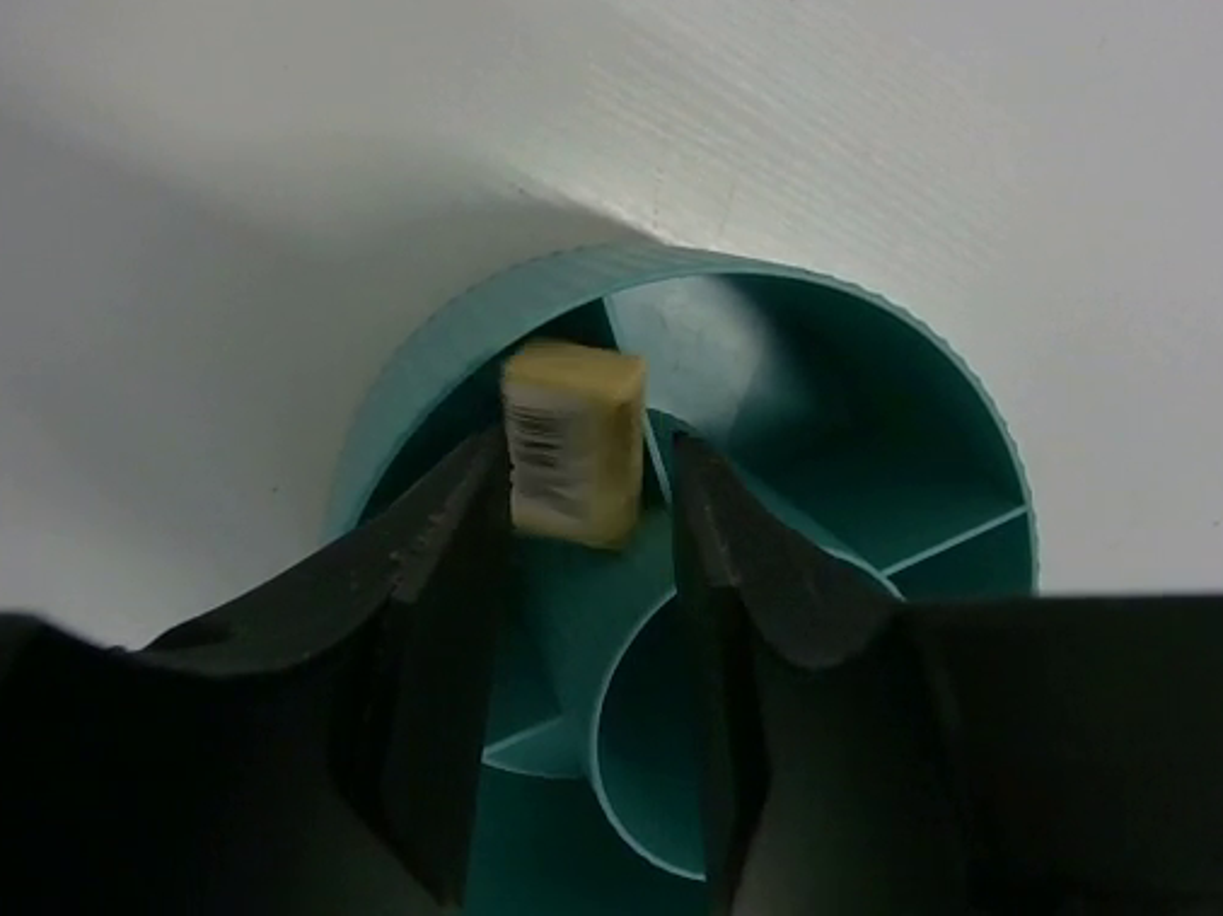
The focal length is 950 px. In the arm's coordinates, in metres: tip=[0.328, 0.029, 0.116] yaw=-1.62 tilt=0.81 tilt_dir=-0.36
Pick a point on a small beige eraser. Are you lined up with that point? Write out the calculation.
Small beige eraser: pixel (574, 445)
Spot straight below the gripper: (574, 444)
Error right in the image ≈ 0.000 m
Error up in the image ≈ 0.000 m
Image right, in the arm's axes = (cos(yaw), sin(yaw)) = (cos(-1.62), sin(-1.62)) = (-0.049, -0.999)
Image up, in the arm's axes = (-sin(yaw), cos(yaw)) = (0.999, -0.049)
Move = error right × image right + error up × image up = 0.000 × (-0.049, -0.999) + 0.000 × (0.999, -0.049) = (0.000, 0.000) m
Goal = tip + move = (0.328, 0.029) + (0.000, 0.000) = (0.328, 0.029) m
Distance to move = √(0.000² + 0.000²) = 0.000 m
Lined up (within 0.02 m)? 0.000 < 0.02, so yes
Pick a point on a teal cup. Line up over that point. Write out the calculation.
Teal cup: pixel (912, 363)
Spot straight below the gripper: (574, 444)
Error right in the image ≈ 0.081 m
Error up in the image ≈ 0.007 m
Image right, in the arm's axes = (cos(yaw), sin(yaw)) = (cos(-1.62), sin(-1.62)) = (-0.049, -0.999)
Image up, in the arm's axes = (-sin(yaw), cos(yaw)) = (0.999, -0.049)
Move = error right × image right + error up × image up = 0.081 × (-0.049, -0.999) + 0.007 × (0.999, -0.049) = (0.003, -0.081) m
Goal = tip + move = (0.328, 0.029) + (0.003, -0.081) = (0.331, -0.052) m
Distance to move = √(0.003² + (-0.081)²) = 0.081 m
Lined up before moving (within 0.02 m)? 0.081 ≥ 0.02, so no
